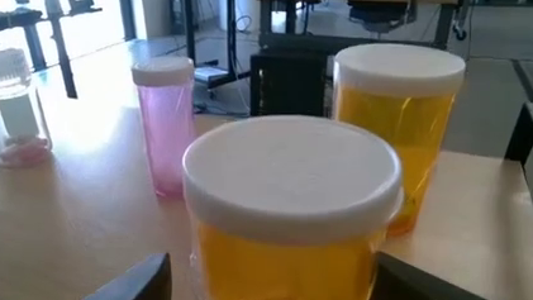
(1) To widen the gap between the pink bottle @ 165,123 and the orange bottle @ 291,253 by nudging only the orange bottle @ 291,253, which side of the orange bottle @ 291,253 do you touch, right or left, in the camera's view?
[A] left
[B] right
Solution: [A] left
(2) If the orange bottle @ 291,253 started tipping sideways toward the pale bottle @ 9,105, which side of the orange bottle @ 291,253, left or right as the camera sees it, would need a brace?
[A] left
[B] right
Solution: [A] left
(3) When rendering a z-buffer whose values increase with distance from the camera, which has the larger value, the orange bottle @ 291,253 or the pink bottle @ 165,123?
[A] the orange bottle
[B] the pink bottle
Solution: [B] the pink bottle
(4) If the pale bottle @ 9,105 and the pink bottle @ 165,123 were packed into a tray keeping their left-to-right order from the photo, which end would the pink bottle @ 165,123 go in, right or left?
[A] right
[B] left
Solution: [A] right
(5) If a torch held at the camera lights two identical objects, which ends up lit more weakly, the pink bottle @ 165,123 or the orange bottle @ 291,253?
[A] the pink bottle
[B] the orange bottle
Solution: [A] the pink bottle
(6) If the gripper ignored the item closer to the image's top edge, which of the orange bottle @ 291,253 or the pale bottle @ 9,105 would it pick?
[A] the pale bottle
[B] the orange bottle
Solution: [B] the orange bottle
